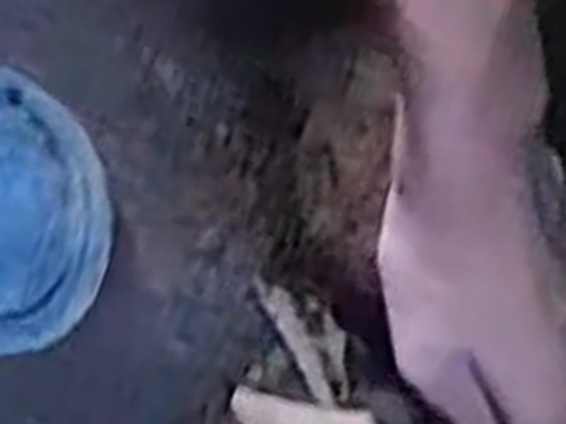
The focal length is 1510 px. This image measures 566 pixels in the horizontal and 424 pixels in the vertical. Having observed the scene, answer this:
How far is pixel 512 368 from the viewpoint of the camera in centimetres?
46.8

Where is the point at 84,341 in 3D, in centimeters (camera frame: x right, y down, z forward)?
(-8.0, 5.2, 61.6)

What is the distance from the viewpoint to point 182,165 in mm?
621

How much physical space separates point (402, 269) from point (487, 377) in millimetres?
44

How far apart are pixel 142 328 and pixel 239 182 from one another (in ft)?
0.23

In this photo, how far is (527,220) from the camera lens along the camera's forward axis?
0.45 meters

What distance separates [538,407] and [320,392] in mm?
139

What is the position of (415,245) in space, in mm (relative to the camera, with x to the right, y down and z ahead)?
(41, 10, 463)

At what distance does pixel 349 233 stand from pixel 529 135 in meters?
0.14

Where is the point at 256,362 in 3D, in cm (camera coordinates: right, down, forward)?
(-1.0, 5.9, 59.6)

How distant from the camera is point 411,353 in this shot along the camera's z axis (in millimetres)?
480

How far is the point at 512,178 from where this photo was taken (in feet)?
1.45

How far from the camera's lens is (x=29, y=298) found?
570 millimetres

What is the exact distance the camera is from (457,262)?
1.508 feet

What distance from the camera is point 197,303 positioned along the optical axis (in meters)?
0.60

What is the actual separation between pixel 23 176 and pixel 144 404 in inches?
4.08

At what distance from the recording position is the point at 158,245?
608mm

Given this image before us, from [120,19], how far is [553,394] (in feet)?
0.84
